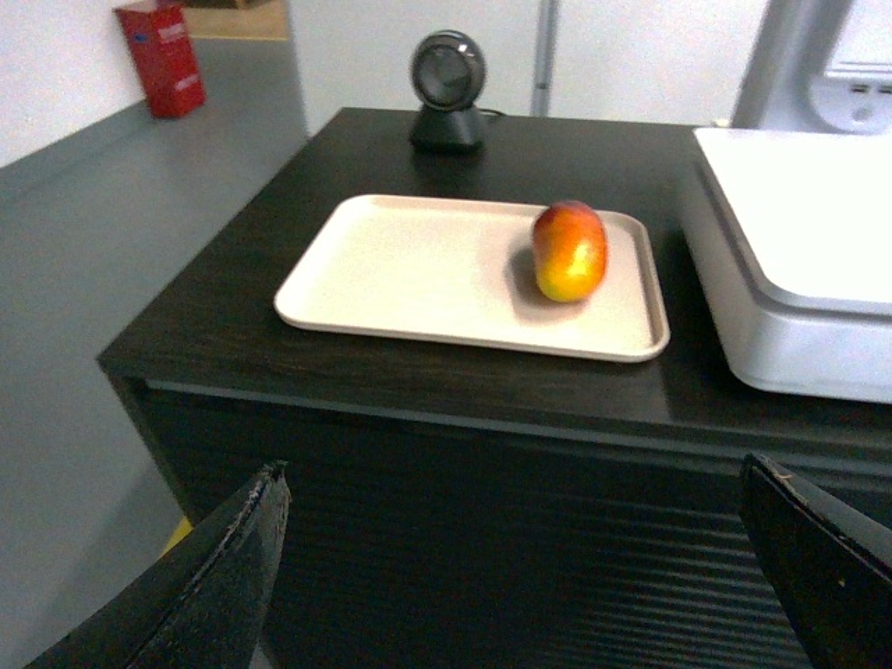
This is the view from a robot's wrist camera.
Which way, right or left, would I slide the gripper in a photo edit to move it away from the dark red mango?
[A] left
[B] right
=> [A] left
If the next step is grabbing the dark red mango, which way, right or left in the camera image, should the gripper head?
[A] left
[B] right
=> [B] right
